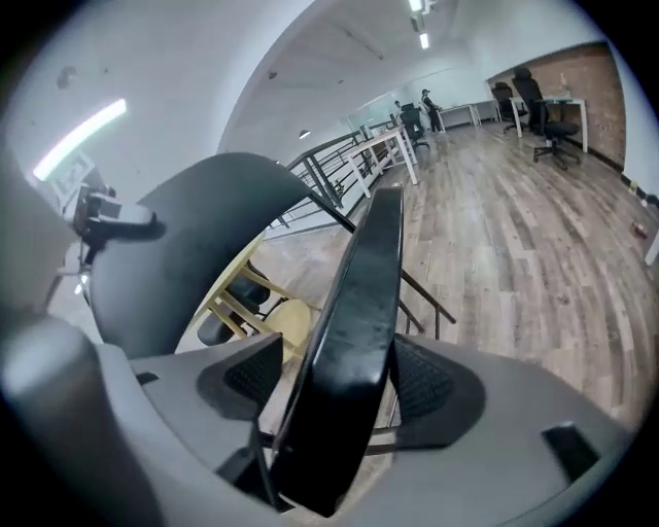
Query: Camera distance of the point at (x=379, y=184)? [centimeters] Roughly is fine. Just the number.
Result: 256
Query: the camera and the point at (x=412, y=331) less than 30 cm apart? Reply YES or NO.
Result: NO
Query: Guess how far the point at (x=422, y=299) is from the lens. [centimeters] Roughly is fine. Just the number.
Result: 79
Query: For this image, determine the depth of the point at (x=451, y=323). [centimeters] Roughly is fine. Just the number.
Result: 60
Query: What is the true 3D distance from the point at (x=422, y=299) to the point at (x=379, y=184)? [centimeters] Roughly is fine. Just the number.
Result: 239
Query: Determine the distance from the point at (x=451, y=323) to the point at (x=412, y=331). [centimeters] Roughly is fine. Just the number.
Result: 19
